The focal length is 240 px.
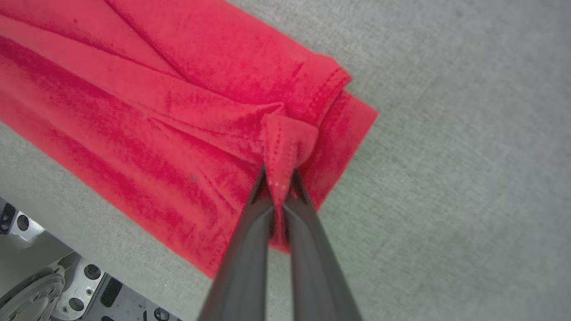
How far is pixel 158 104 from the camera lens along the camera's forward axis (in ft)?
0.346

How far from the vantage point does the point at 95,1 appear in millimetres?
101

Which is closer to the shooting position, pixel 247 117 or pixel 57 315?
pixel 247 117

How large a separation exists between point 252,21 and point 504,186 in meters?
0.144

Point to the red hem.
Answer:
(286, 137)

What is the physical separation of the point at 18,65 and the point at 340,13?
16.3cm

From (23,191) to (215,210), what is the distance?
0.421ft

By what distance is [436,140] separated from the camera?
0.114 metres

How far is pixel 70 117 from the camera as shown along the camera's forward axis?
11.2 centimetres

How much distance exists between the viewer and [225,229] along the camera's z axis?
119 mm

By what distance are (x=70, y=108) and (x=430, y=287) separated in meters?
0.209

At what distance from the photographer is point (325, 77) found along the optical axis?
100 mm

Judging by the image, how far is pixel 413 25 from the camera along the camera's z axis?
4.15 inches

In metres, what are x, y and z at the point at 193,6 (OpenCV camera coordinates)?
(-0.042, -0.070, 0.102)

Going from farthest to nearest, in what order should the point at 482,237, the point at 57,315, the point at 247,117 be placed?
the point at 57,315 > the point at 482,237 > the point at 247,117

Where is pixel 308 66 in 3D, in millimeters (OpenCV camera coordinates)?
(10, -41, 102)

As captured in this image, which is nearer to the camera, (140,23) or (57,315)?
(140,23)

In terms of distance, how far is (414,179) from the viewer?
0.118 m
